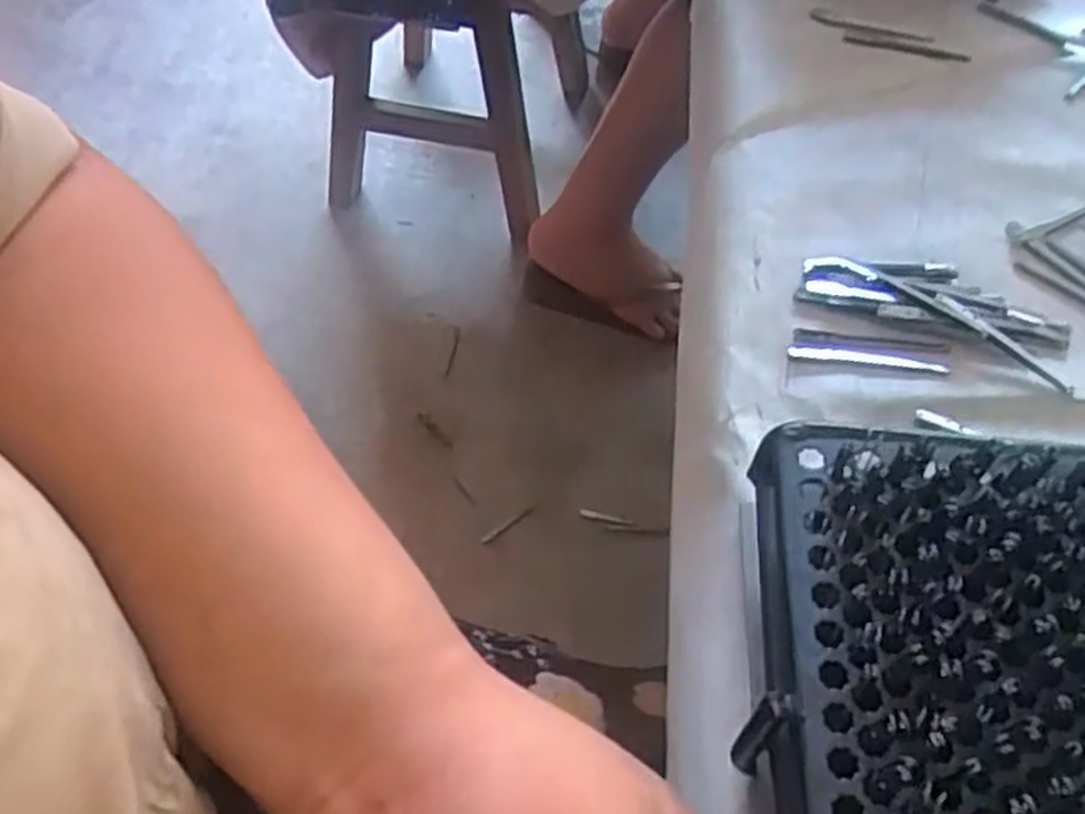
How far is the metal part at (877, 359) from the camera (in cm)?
40.9
